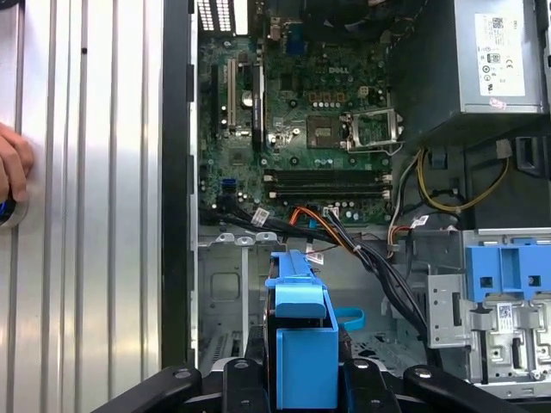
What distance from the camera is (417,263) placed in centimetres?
37.3

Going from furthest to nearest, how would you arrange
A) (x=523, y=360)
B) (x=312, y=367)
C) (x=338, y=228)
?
(x=338, y=228) → (x=523, y=360) → (x=312, y=367)

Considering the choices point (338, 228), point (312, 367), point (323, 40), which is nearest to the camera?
point (312, 367)

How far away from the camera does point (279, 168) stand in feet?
1.430

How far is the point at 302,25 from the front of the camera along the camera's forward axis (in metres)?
0.407

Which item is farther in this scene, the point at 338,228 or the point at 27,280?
the point at 27,280

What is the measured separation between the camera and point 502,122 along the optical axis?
32.9 cm

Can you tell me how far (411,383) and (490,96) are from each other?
11.63 inches

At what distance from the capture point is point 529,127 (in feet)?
1.073

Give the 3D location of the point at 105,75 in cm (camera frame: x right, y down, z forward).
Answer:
(-22.4, -18.1, 44.8)

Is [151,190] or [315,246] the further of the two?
[151,190]

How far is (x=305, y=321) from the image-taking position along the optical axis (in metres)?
0.125

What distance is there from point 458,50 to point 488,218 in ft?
0.674

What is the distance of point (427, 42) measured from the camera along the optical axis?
14.15 inches

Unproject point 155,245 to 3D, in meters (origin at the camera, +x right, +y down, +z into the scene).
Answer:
(-0.151, 0.044, 0.435)

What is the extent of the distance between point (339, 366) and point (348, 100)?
0.391 m

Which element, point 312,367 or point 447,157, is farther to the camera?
point 447,157

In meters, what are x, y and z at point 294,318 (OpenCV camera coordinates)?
(0.008, 0.039, 0.125)

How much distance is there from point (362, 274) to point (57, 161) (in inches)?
16.66

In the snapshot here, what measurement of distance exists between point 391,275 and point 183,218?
0.222 m

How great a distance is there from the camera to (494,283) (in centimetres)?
28.0

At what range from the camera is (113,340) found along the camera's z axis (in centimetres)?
42.3

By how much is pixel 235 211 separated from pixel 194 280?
0.118 meters
